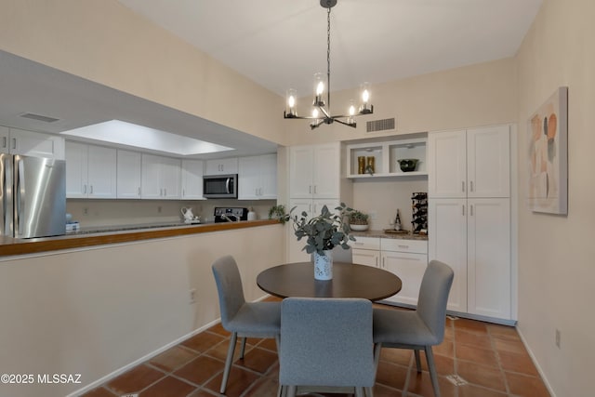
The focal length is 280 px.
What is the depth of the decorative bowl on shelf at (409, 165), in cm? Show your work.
Opposite edges: (397, 161), (419, 161)
Real size ≈ 26.6 cm
Size in the image = 419 − 397 = 22 px
Depth = focal length × real size ÷ size in the image = 280 × 26.6 ÷ 22 = 338.5 cm
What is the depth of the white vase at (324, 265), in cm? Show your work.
Opposite edges: (324, 251), (325, 280)
Real size ≈ 20.8 cm
Size in the image = √((325 − 324)² + (280 − 251)²) = 29 px
Depth = focal length × real size ÷ size in the image = 280 × 20.8 ÷ 29 = 200.8 cm
